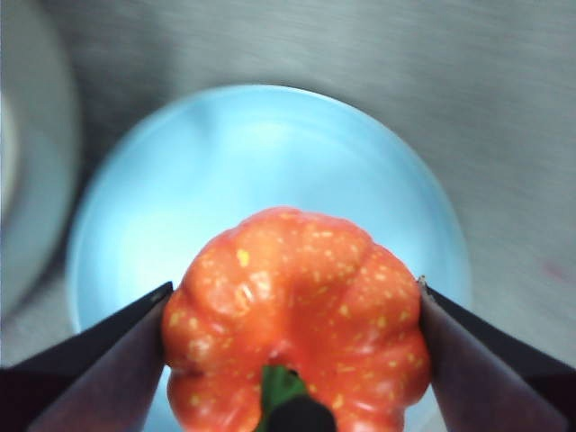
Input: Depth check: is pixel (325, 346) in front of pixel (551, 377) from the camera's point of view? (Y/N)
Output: N
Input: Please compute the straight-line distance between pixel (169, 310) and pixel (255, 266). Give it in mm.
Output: 28
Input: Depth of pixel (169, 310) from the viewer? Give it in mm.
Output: 116
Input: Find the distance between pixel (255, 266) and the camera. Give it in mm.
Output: 111
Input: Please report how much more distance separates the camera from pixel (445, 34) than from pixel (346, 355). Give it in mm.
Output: 139
